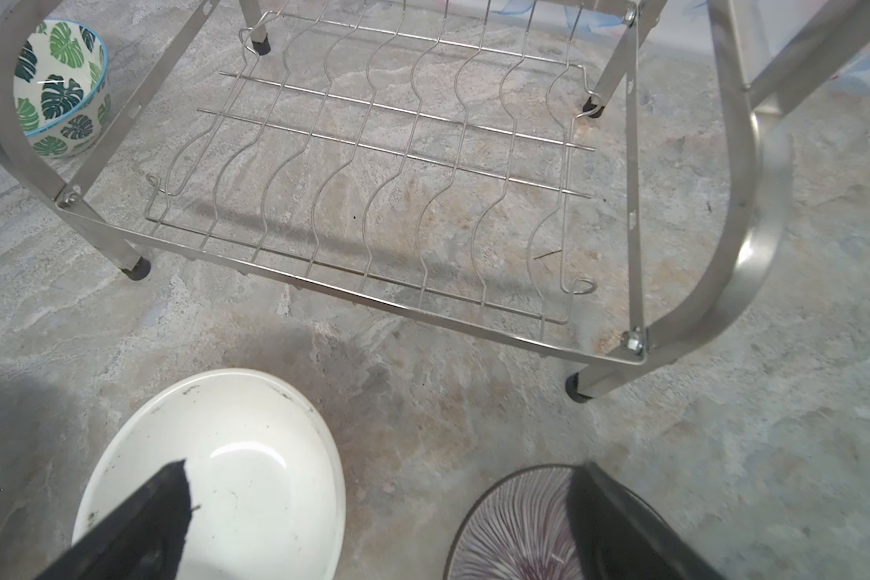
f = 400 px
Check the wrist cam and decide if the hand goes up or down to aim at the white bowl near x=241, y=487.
down
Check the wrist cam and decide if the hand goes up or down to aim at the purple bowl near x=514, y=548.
down
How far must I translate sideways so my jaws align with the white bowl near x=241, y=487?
7.6 cm left
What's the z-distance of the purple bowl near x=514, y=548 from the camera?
20.6 cm
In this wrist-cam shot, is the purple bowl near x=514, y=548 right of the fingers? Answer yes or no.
yes
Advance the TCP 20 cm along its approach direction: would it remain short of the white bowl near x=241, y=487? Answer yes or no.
no
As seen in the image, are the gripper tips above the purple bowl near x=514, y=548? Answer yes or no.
yes
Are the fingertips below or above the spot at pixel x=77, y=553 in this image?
above
